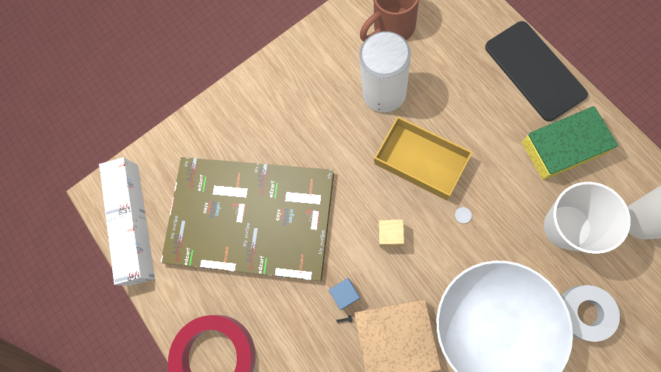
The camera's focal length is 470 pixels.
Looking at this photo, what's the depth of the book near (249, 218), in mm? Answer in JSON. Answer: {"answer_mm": 678}
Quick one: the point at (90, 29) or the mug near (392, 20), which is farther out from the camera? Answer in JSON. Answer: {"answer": "point at (90, 29)"}
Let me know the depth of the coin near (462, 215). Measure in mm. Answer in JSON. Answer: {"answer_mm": 661}
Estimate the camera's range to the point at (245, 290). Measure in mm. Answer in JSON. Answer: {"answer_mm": 670}
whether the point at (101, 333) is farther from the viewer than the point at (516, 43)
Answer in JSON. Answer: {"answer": true}
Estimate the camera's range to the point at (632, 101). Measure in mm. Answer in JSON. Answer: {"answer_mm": 1491}
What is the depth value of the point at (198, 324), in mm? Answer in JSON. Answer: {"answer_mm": 642}
